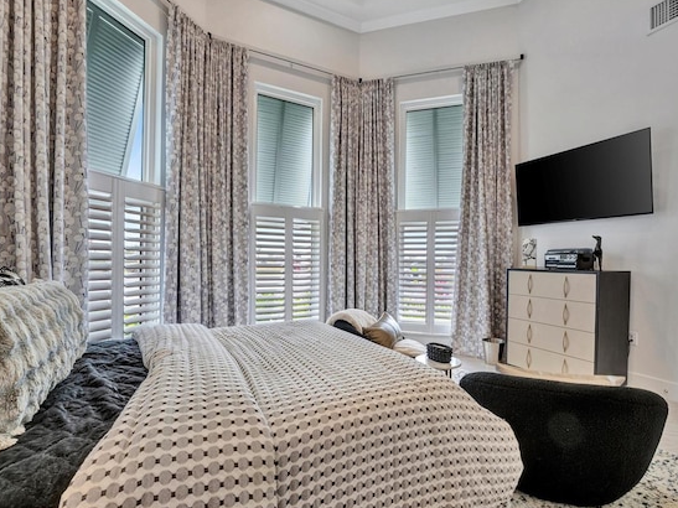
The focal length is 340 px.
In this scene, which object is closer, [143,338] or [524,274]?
[143,338]

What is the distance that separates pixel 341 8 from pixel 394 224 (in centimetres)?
256

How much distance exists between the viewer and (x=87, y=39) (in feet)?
7.95

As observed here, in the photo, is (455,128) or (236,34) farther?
(455,128)

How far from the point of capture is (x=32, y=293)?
1206 millimetres

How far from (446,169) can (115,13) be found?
344 centimetres

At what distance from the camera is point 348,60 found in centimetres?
424

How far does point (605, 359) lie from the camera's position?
2.72 m

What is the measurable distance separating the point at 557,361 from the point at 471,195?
188cm

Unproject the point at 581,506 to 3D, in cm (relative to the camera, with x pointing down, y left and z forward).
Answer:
(106, -102, 143)

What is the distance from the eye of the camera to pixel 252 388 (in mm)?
1030

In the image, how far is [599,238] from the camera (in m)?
2.97

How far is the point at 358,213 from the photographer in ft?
13.4

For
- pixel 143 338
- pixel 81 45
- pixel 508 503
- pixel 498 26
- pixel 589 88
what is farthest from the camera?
pixel 498 26

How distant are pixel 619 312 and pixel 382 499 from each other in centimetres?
293

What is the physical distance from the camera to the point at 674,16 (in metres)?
2.63

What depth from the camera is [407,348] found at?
2.46 metres

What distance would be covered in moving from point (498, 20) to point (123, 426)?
4.83 m

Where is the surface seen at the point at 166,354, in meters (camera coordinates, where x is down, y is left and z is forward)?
(0.36, 0.62, 1.23)

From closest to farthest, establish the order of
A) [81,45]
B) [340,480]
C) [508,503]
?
[340,480]
[508,503]
[81,45]

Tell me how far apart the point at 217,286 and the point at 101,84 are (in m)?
1.78

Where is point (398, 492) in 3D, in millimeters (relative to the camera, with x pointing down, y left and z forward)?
(640, -160, 912)

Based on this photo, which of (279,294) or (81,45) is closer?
(81,45)
